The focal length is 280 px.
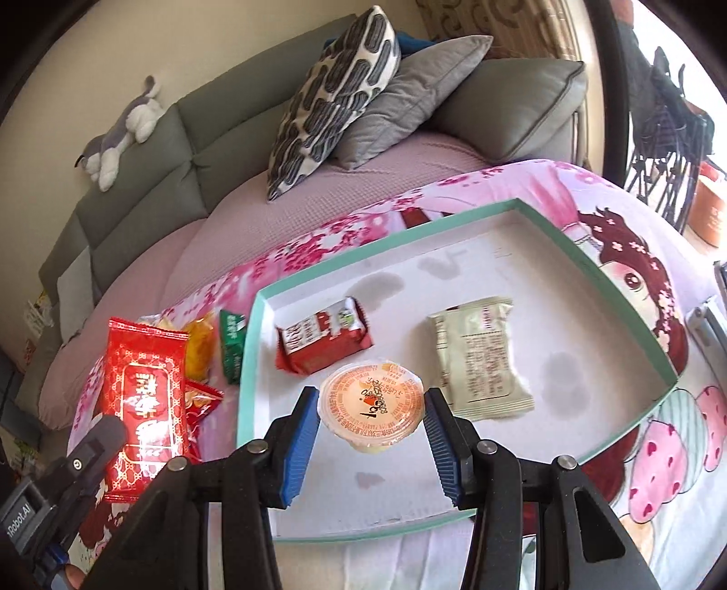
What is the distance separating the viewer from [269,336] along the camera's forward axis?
0.264 metres

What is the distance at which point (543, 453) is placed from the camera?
0.425 feet

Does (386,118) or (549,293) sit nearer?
(549,293)

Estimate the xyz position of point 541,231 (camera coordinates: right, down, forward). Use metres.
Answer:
(0.164, -0.085, 0.219)

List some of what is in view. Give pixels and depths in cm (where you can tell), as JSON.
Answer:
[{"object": "round orange-lidded jelly cup", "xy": [371, 405], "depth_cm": 11.4}, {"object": "flat red foil packet", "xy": [144, 400]}, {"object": "dark red wrapped bar", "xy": [325, 341], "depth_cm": 20.4}, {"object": "pale green sachet", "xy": [482, 359], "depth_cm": 16.2}]

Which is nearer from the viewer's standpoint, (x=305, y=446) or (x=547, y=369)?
(x=305, y=446)

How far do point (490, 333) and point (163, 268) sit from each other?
2.668 feet

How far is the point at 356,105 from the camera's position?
1.214 ft

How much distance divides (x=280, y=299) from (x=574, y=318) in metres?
0.273

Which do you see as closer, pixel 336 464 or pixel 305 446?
pixel 305 446

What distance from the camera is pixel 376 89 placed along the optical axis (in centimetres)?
36.6

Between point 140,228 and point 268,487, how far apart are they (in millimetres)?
1205

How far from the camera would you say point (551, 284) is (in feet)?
0.645

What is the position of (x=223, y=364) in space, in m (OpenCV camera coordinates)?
(-0.133, 0.041, 0.231)

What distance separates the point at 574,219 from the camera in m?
0.229

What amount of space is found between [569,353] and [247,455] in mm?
198

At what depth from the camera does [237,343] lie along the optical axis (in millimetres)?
221

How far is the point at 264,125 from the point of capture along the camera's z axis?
27.88 inches
